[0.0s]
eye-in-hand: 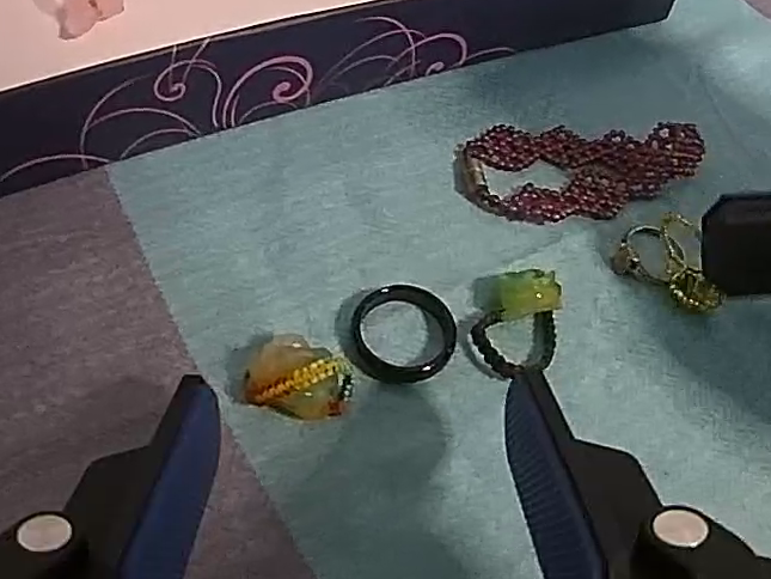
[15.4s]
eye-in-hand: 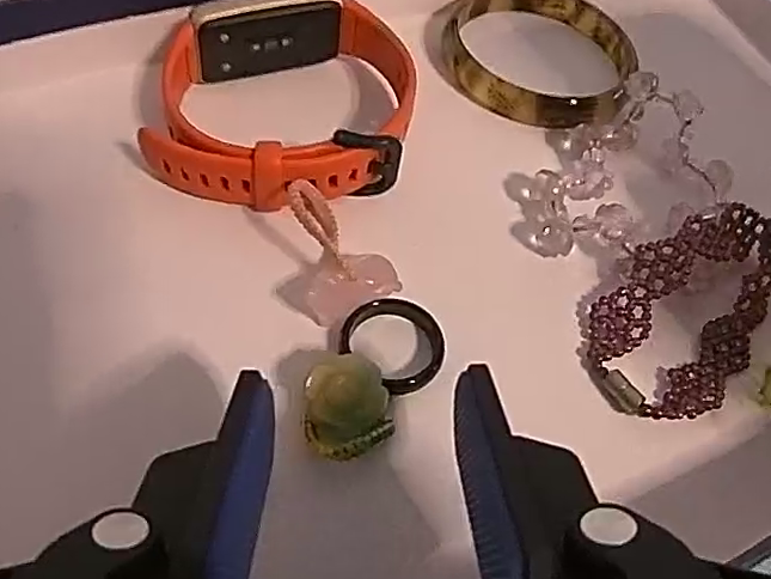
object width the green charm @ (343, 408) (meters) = 0.017
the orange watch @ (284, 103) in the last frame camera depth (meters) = 0.200
